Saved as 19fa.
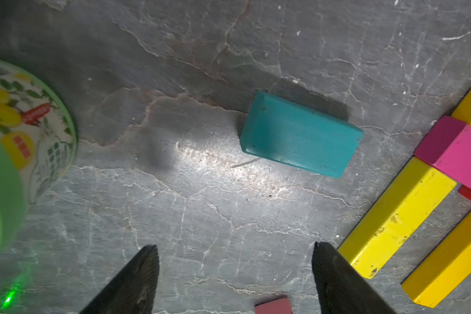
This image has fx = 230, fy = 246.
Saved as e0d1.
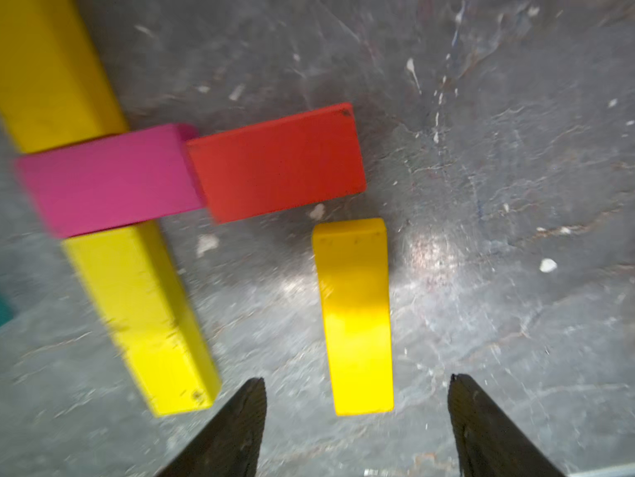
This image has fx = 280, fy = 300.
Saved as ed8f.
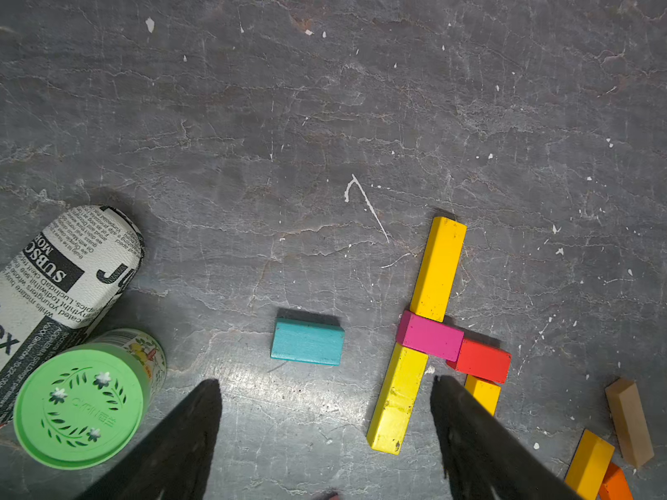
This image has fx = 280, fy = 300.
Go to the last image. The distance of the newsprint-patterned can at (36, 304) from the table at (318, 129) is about 234 millimetres.
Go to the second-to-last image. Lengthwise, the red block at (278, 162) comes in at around 59 millimetres.
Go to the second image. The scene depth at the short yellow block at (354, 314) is 121 millimetres.
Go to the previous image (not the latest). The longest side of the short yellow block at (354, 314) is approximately 90 millimetres.
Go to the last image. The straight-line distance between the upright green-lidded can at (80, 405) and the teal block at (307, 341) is 150 millimetres.
